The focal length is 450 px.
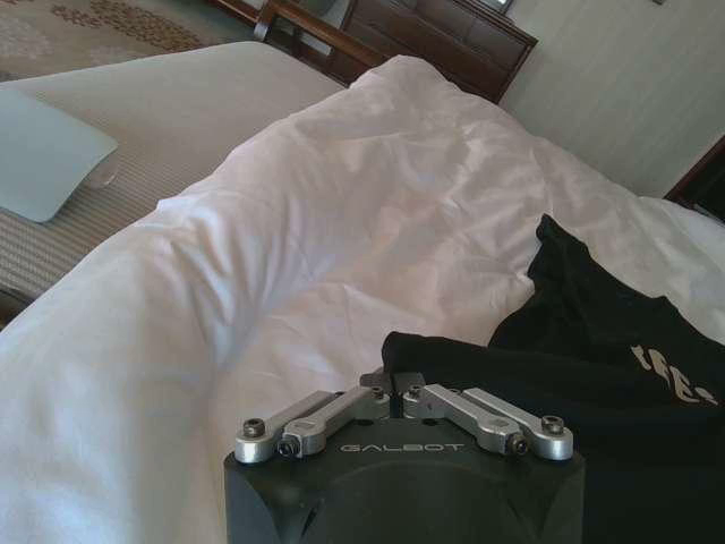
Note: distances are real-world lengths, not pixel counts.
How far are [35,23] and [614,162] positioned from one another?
3.652 m

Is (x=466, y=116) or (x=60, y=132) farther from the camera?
(x=466, y=116)

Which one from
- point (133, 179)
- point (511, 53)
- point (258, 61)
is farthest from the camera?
point (511, 53)

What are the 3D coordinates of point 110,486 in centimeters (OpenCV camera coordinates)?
(-10.7, 8.8, 18.6)

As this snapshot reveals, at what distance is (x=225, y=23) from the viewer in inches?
120.60

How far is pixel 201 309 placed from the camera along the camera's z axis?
0.286 meters

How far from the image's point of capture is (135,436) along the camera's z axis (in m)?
0.203

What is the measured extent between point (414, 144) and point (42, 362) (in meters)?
0.666

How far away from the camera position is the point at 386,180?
0.615 m

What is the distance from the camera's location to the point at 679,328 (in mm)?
691

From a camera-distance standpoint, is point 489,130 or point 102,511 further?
point 489,130

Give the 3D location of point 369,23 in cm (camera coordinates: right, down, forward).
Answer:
(3.2, -162.7, 283.3)

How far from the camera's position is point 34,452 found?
0.594 ft

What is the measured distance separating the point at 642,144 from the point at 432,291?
11.924ft

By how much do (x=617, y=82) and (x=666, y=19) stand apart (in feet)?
1.393

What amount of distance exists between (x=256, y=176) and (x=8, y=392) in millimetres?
265

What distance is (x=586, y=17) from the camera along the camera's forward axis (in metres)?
2.989

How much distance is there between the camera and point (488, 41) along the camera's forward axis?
2.755 metres

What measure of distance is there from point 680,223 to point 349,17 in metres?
2.324

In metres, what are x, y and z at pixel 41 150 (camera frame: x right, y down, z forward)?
(-0.394, -0.156, 0.539)

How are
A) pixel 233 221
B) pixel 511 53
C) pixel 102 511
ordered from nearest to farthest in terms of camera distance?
pixel 102 511
pixel 233 221
pixel 511 53

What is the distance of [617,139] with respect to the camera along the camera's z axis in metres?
3.325
